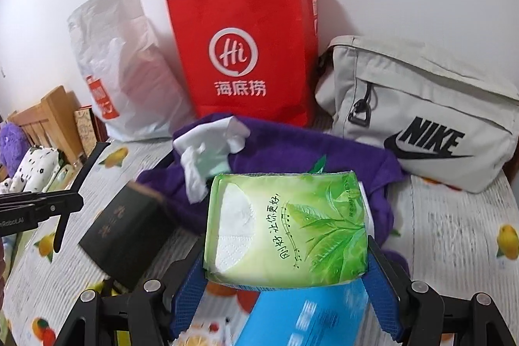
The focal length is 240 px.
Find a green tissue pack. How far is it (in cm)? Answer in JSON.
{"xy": [293, 230], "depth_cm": 9.6}
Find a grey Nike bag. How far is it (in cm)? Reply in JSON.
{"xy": [450, 119], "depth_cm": 26.4}
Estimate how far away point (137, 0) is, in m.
0.273
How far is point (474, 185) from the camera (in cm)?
29.5
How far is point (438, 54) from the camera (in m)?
0.270
